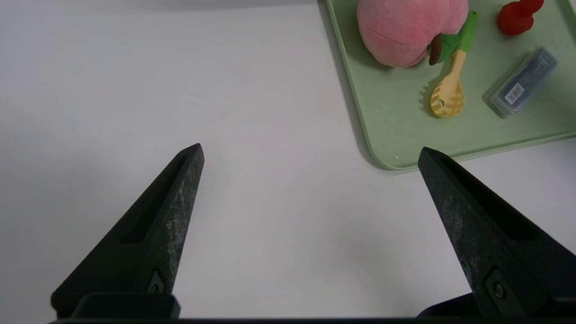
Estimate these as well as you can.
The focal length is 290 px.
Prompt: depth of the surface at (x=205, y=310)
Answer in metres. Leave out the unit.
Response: 0.256

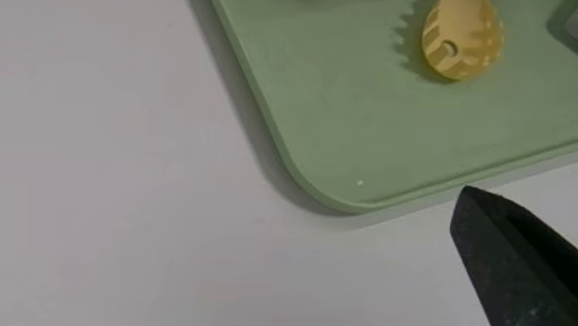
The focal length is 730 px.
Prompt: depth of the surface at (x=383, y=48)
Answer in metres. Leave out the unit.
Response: 0.383

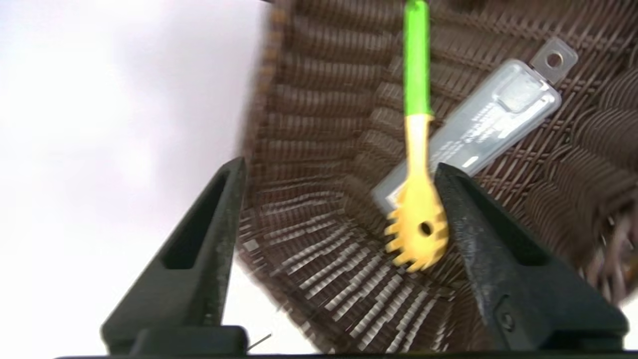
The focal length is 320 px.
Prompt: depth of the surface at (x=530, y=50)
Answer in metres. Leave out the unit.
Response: 0.181

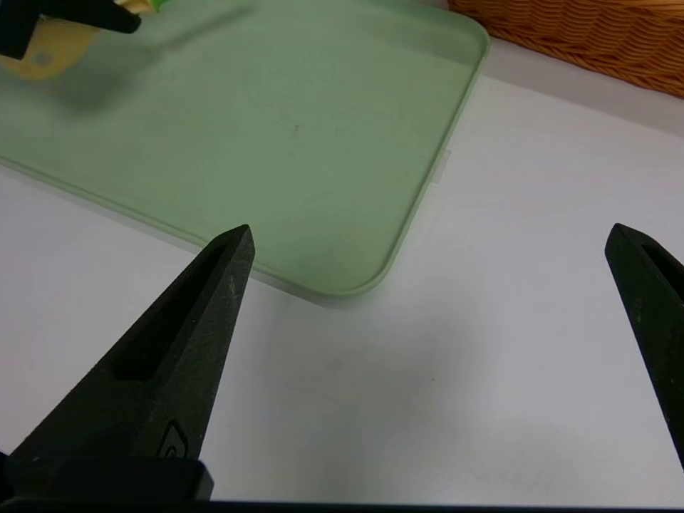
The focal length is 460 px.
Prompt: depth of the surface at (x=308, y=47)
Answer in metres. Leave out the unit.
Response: 0.379

